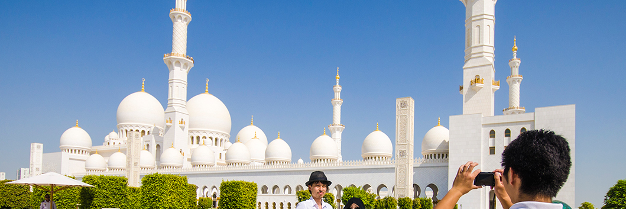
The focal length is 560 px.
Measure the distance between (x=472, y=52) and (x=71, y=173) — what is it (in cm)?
3723

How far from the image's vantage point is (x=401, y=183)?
31404 mm

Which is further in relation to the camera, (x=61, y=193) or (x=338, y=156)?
(x=338, y=156)

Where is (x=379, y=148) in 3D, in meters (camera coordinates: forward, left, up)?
(37.15, -4.48, -2.92)

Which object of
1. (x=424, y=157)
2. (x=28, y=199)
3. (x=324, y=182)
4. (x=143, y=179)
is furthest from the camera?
(x=424, y=157)

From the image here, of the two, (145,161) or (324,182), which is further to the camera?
(145,161)

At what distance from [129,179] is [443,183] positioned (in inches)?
898

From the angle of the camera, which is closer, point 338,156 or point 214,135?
point 338,156

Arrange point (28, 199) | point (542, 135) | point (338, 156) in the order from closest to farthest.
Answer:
point (542, 135) < point (28, 199) < point (338, 156)

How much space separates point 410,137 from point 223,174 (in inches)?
600

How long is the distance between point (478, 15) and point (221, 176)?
69.9 ft

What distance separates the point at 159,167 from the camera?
42804 mm

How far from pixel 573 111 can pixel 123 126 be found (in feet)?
119

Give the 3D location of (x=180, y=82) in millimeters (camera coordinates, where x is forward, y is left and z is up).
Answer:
(42826, 10129, 1725)

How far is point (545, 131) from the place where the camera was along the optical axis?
2.45m

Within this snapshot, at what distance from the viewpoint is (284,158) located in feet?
142

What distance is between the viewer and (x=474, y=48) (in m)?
29.5

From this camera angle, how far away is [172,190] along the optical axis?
17.9 meters

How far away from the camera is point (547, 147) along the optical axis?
2.38 m

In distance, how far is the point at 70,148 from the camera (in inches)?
2006

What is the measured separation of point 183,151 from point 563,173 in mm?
44445

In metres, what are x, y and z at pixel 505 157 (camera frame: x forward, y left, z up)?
(2.53, -0.88, -0.24)

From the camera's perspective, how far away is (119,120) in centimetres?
4861
